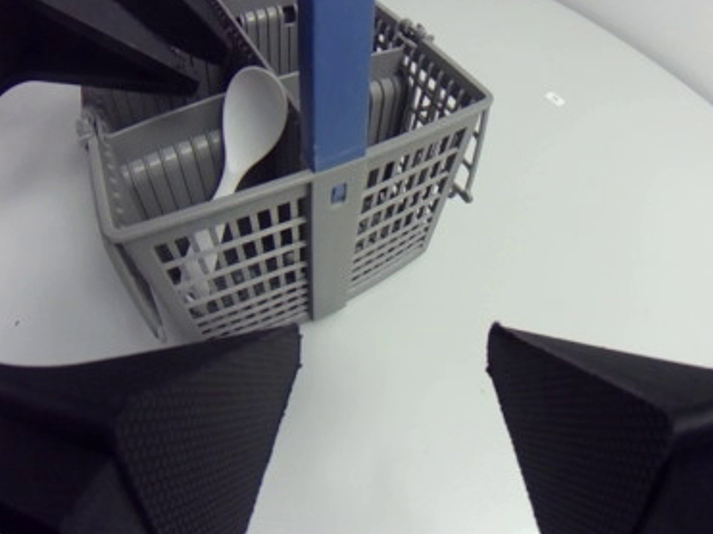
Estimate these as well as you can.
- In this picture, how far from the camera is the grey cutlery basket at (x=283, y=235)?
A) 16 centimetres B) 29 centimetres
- A
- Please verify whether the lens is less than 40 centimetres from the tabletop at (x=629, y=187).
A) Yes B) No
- A
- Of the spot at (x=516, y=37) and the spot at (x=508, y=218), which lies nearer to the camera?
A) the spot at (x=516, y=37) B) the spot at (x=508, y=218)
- B
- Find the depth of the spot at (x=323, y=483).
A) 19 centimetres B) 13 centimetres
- A
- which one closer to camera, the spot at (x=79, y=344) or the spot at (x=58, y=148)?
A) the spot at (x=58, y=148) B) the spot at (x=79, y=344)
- B
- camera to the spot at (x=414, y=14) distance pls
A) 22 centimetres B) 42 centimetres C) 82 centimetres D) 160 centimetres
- B
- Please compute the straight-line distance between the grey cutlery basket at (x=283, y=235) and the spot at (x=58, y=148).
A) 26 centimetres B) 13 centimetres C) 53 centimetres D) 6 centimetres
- A
